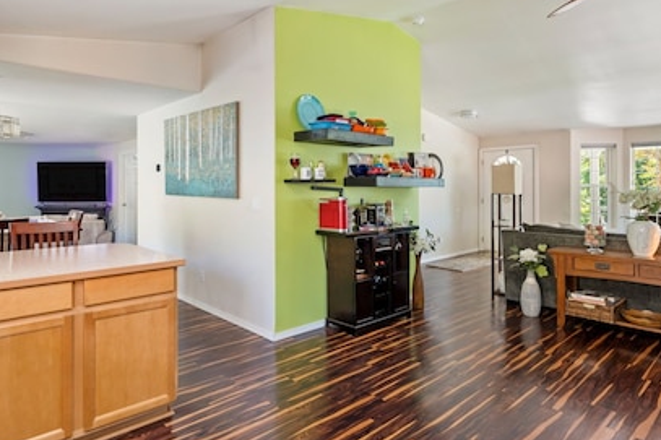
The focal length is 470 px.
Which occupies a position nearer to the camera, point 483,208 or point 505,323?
point 505,323

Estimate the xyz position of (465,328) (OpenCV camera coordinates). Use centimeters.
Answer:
(113, 93, 437)

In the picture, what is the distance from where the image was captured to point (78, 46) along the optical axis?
383 centimetres

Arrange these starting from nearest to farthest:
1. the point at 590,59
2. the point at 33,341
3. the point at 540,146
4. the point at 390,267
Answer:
the point at 33,341, the point at 390,267, the point at 590,59, the point at 540,146

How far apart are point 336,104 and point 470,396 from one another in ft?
8.45

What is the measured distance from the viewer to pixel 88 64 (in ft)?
12.7

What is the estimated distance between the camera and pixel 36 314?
190cm

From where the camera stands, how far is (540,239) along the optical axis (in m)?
4.99

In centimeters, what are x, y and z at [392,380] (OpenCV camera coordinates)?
(37, 102, 316)

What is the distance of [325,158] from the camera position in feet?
13.9

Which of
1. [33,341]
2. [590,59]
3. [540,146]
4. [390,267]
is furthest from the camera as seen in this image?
[540,146]

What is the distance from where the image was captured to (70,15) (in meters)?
3.22

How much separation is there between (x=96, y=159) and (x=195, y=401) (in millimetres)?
9154

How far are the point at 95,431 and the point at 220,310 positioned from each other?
2.28m

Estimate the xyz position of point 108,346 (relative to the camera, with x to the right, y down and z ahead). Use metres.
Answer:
(-1.07, 0.61, 2.15)

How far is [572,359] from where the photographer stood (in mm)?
3718

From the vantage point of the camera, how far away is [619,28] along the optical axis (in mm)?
4911

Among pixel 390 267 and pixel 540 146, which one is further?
pixel 540 146

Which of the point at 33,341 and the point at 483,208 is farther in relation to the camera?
the point at 483,208

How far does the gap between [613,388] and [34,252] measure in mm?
3564

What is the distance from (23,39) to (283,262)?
2853 mm

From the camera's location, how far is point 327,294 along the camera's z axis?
429cm

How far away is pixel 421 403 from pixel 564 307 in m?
2.22
